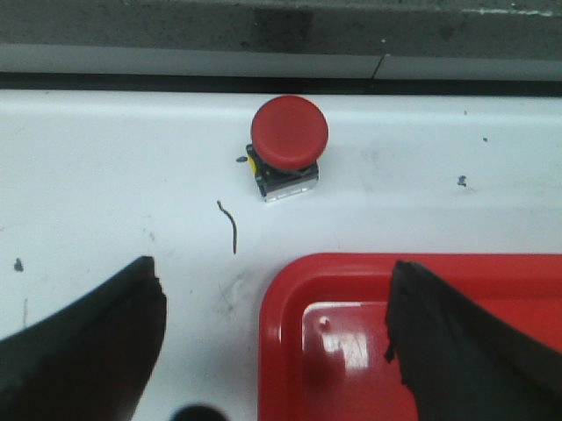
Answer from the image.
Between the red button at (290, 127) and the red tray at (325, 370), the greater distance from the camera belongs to the red tray.
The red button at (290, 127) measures 1.5 inches across.
